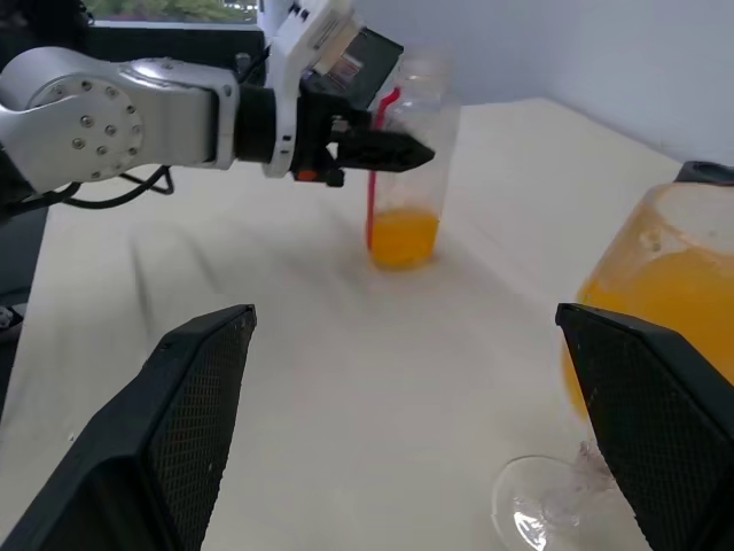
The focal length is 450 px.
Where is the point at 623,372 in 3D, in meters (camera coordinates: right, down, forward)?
(0.046, 0.017, 0.079)

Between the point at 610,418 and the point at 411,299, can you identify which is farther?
the point at 411,299

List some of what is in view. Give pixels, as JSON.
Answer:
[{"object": "glass", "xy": [666, 299]}]

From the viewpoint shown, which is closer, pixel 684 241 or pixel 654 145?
pixel 684 241

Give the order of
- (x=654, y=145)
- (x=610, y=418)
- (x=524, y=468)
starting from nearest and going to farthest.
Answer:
(x=610, y=418) → (x=524, y=468) → (x=654, y=145)

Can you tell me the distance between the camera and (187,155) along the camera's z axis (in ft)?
0.934

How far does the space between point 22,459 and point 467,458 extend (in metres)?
0.251

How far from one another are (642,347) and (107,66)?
0.927 ft

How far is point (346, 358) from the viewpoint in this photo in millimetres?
318

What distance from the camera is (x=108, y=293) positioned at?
355 mm

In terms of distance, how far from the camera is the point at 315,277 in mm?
384

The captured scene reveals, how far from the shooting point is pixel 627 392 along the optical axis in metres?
0.077

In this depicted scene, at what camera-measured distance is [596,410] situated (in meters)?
0.088

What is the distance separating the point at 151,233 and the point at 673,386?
1.414 feet

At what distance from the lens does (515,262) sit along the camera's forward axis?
418 mm

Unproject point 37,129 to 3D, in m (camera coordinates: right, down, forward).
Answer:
(-0.165, -0.075, 0.227)

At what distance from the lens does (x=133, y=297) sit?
1.159ft

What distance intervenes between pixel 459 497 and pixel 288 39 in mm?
284
